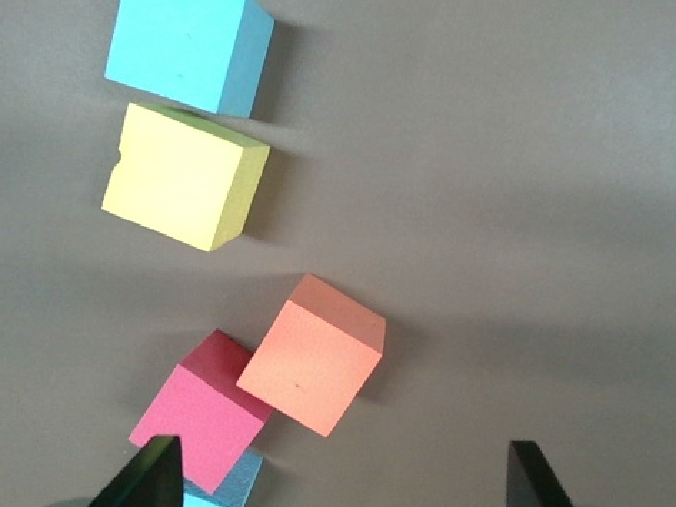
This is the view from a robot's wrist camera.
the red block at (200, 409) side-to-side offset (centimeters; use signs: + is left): +9.3
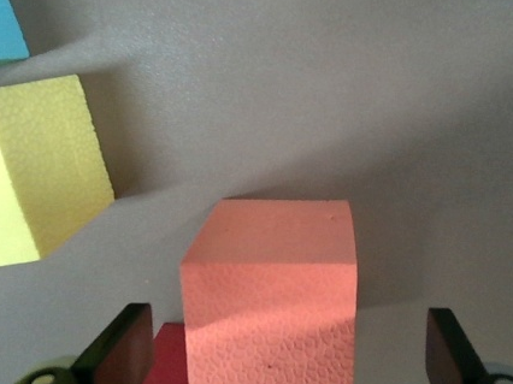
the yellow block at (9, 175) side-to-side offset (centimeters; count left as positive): +9.1
